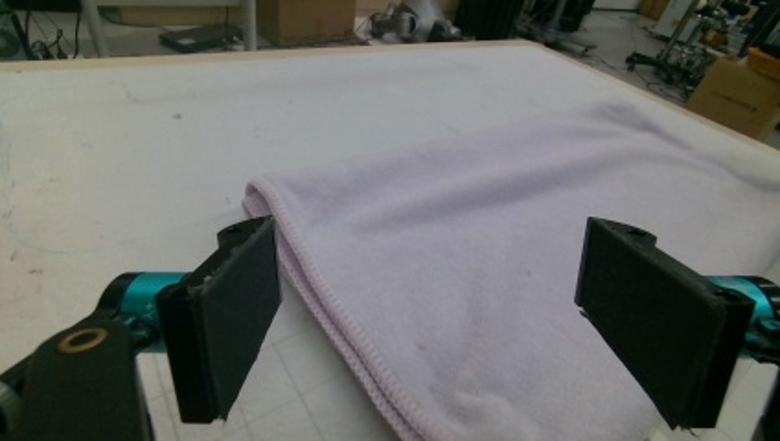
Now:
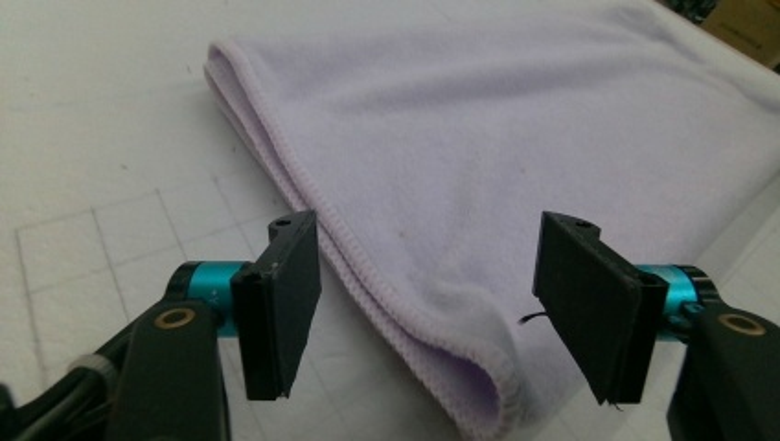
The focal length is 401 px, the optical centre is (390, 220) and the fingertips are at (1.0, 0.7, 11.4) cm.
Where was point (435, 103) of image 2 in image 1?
[444, 215]
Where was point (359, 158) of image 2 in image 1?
[380, 275]
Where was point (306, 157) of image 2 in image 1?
[332, 278]
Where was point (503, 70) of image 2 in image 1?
[504, 178]
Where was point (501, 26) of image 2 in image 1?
[498, 136]
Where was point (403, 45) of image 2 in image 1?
[412, 163]
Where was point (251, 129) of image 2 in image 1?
[284, 256]
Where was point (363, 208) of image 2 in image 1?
[385, 324]
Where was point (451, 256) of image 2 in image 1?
[468, 366]
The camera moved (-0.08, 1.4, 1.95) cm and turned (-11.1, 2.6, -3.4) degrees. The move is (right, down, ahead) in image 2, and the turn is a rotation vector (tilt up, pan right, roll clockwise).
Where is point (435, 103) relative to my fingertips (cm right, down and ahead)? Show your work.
Same point in image 1: (444, 215)
Lens distortion: small
With the camera's turn undone = (444, 215) rotated by (11.1, -2.6, 3.4) degrees = (429, 139)
Parallax in y = 139 - 103 = 36 px
Pixels from centre = 139 - 220 = -81 px
Depth = (focal length × move down - pixels from centre × move ahead) / parallax = (401 × 1.4 - (-81) × 1.95) / 36 = (561.4 - (-157.95)) / 36 = 719.35 / 36 = 20.0 cm
Right of the camera = (x - centre x) × depth / focal length = (435 - 390) × 20.0 / 401 = 2.2 cm
Down from the camera = (y - centre y) × depth / focal length = (103 - 220) × 20.0 / 401 = -5.8 cm
From the fingertips = (right, down, depth) - fingertips = (2.2, -5.8, 20.0) - (1.0, 0.7, 11.4) = (1.2, -6.5, 8.6) cm
Between the fingers? no
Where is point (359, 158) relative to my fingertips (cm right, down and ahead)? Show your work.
Same point in image 1: (380, 275)
Lens distortion: small
With the camera's turn undone = (380, 275) rotated by (11.1, -2.6, 3.4) degrees = (361, 196)
Parallax in y = 196 - 158 = 38 px
Pixels from centre = 196 - 220 = -24 px
Depth = (focal length × move down - pixels from centre × move ahead) / parallax = (401 × 1.4 - (-24) × 1.95) / 38 = (561.4 - (-46.8)) / 38 = 608.2 / 38 = 16.0 cm
Right of the camera = (x - centre x) × depth / focal length = (359 - 390) × 16.0 / 401 = -1.2 cm
Down from the camera = (y - centre y) × depth / focal length = (158 - 220) × 16.0 / 401 = -2.5 cm
From the fingertips = (right, down, depth) - fingertips = (-1.2, -2.5, 16.0) - (1.0, 0.7, 11.4) = (-2.2, -3.2, 4.6) cm
Between the fingers? no
